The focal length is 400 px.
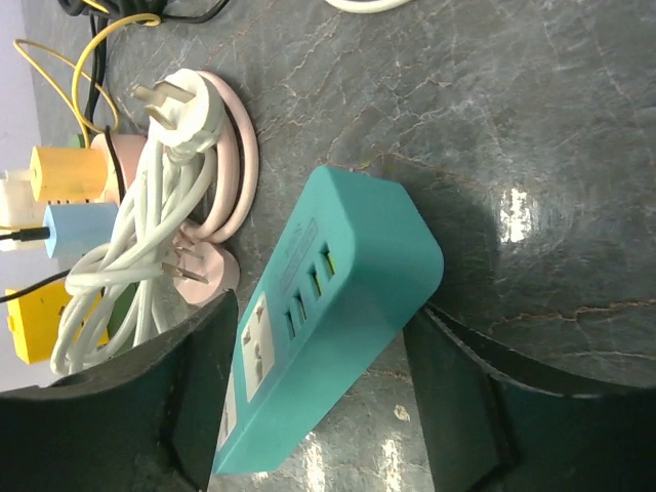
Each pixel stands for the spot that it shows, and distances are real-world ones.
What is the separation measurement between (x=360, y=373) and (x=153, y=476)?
73 millimetres

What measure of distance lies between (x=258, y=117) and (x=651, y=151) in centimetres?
16.3

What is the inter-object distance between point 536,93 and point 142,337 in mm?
221

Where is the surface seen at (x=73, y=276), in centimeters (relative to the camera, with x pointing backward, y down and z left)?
(-21.1, 1.6, 13.4)

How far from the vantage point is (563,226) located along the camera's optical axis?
112 millimetres

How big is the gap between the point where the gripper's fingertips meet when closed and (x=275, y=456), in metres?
0.080

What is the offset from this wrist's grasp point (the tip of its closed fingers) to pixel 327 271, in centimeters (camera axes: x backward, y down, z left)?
(4.1, -1.4, -0.2)

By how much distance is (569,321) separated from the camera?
0.374 ft

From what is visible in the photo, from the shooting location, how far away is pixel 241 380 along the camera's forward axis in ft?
0.522

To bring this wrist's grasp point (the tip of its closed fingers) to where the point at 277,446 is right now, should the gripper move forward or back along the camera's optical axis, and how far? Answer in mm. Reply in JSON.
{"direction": "forward", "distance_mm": 19}

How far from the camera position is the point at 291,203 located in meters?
0.195

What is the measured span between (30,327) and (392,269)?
1.073 feet

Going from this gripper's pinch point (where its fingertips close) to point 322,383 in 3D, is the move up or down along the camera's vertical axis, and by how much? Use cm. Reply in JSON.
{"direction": "down", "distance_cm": 2.5}

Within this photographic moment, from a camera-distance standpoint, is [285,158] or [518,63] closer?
[518,63]

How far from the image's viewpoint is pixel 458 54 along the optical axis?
127mm

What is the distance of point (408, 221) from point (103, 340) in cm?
33.2

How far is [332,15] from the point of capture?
162 millimetres

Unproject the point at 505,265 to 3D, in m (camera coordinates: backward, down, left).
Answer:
(-0.125, 0.006, -0.056)

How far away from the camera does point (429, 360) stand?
0.113 meters

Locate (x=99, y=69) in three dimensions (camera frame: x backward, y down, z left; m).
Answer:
(-0.350, -0.157, 0.200)

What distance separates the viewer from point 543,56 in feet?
0.362

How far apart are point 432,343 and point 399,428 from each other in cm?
7.2

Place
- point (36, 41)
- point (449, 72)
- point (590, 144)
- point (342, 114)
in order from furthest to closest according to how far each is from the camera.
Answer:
point (36, 41)
point (342, 114)
point (449, 72)
point (590, 144)

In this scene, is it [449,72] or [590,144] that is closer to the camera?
[590,144]

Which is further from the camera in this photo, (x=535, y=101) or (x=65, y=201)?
(x=65, y=201)

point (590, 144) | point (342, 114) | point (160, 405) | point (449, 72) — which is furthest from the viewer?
point (342, 114)

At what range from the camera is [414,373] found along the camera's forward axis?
0.133 m
